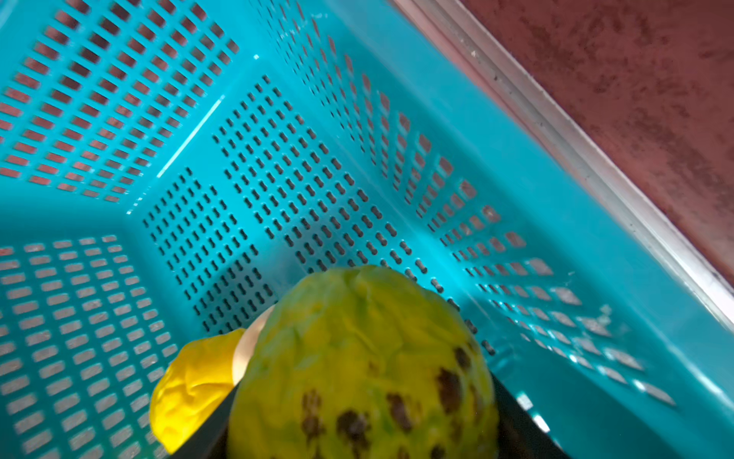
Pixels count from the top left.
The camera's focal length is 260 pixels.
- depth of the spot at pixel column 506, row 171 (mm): 68
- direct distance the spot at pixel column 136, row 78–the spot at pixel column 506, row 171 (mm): 228
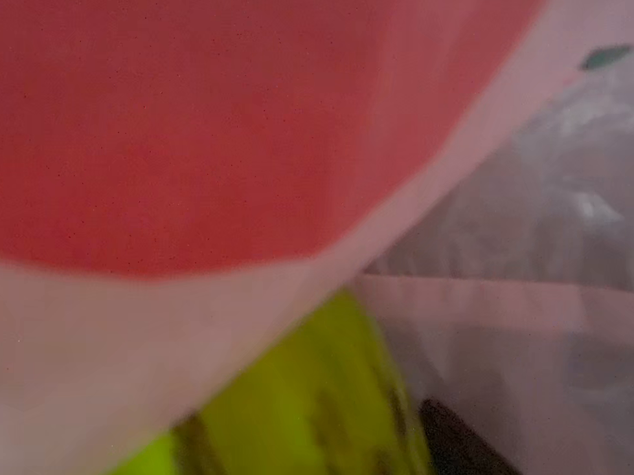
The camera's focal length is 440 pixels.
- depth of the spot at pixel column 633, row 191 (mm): 104
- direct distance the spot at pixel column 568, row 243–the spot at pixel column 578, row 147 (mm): 18
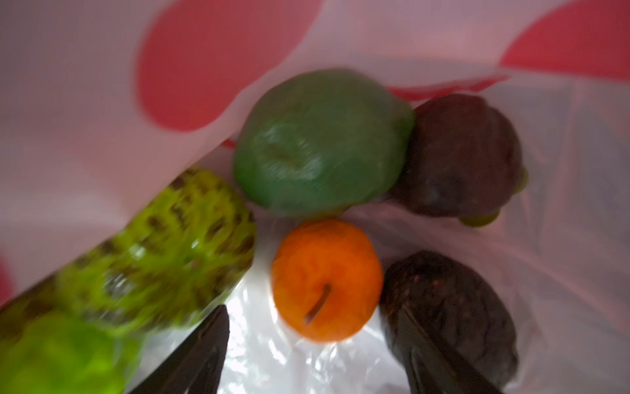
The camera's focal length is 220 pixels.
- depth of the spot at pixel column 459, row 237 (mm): 145
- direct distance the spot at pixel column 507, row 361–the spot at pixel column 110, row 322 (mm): 165
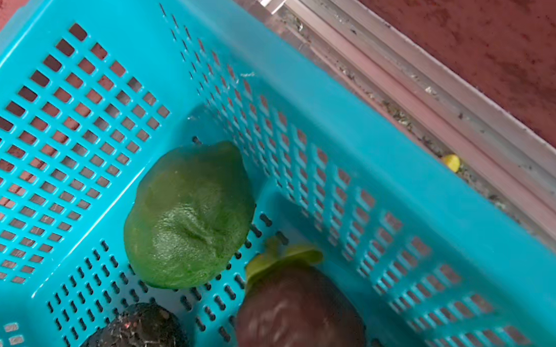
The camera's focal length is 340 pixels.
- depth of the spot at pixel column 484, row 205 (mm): 92
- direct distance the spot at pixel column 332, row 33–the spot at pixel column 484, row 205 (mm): 245
